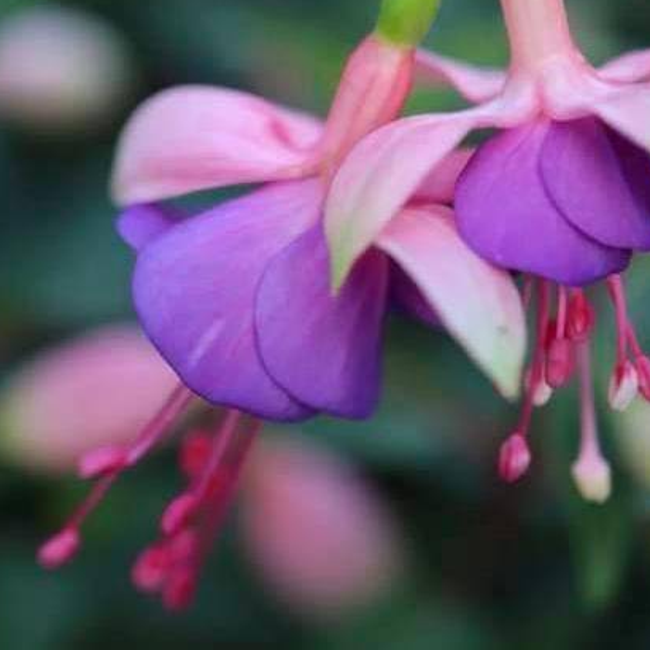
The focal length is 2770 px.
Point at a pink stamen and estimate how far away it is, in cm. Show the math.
Location: (196, 510)
Edges: (161, 596), (239, 412)
Size in the image = √((239 − 161)² + (596 − 412)²) = 200 px
Actual size ≈ 1.7 cm
Depth = focal length × actual size / size in the image = 2770 × 1.7 / 200 = 23.5 cm
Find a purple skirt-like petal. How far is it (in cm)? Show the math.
Location: (223, 294)
Edges: (204, 396), (239, 199)
Size in the image = √((239 − 204)² + (396 − 199)²) = 200 px
Actual size ≈ 1.6 cm
Depth = focal length × actual size / size in the image = 2770 × 1.6 / 200 = 22.2 cm
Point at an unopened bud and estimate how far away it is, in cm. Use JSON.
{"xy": [50, 70], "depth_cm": 32.5}
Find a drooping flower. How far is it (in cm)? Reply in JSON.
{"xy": [563, 166], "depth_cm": 21.1}
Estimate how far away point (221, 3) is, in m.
0.366
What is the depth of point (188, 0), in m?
0.364
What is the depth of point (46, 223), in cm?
32.7
